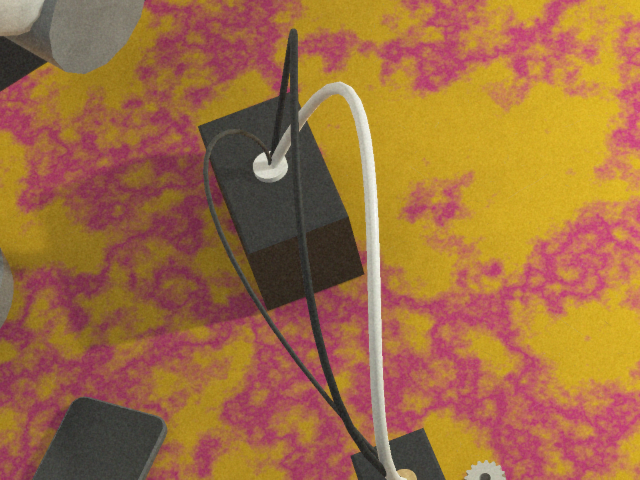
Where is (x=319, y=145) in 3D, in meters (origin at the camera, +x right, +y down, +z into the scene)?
(0.000, -0.073, 1.686)

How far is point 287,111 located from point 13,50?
5.017 feet

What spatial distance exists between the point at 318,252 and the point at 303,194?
4.3cm

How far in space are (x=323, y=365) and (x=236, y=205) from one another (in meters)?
0.32

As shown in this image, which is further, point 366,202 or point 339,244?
point 339,244

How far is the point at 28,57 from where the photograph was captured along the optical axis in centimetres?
306.0

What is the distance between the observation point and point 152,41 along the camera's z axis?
177.7 cm

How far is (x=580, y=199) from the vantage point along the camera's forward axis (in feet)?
5.30

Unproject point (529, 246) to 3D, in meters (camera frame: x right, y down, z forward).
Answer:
(0.154, 0.005, 1.599)

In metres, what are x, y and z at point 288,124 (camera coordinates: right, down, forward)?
(-0.023, -0.085, 1.602)

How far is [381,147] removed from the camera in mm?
1675

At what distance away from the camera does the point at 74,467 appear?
1547 mm

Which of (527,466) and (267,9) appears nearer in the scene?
(527,466)

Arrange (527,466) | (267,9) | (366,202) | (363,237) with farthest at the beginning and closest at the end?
(267,9) → (363,237) → (527,466) → (366,202)

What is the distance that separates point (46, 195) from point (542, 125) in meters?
0.39

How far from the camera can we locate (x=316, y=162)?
157.7 cm

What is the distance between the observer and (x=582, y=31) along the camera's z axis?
1706 mm

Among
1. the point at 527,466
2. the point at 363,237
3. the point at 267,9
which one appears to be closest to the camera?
the point at 527,466

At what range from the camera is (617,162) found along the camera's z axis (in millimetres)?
1629

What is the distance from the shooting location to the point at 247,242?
154.7cm

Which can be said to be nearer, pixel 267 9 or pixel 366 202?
pixel 366 202

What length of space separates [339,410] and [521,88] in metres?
0.48

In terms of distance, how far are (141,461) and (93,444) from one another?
0.131ft
